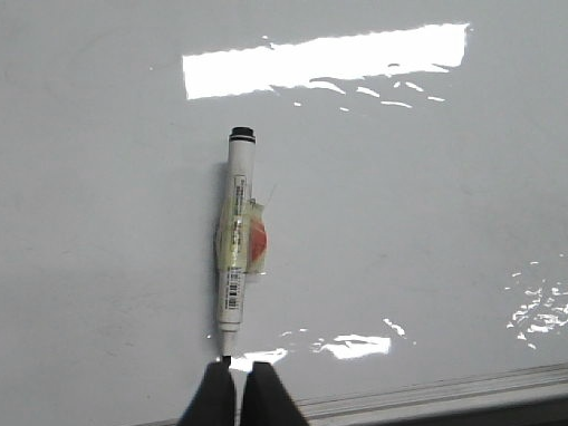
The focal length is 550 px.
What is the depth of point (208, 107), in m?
0.341
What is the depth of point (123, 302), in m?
0.319
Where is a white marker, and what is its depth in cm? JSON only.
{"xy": [233, 229], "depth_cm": 30.6}
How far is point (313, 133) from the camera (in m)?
0.346
